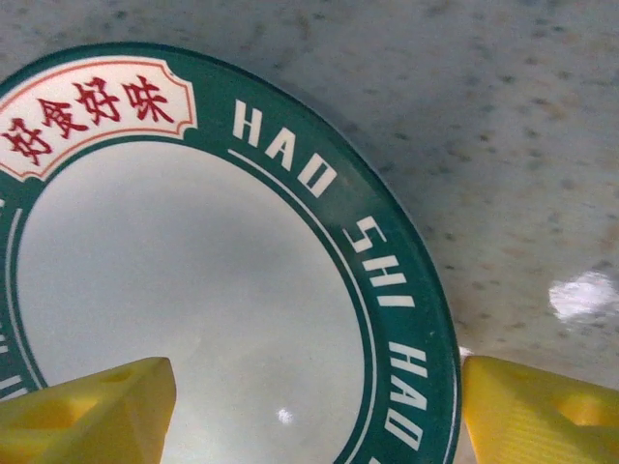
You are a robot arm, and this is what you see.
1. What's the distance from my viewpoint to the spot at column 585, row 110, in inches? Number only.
3.3
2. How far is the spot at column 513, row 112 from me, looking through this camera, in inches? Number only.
3.5
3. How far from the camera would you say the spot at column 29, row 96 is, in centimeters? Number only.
10.8
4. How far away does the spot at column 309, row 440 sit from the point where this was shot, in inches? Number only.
4.7
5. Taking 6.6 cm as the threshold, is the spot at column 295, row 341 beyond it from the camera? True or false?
True.
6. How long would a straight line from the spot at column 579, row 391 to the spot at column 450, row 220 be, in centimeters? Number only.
4.5
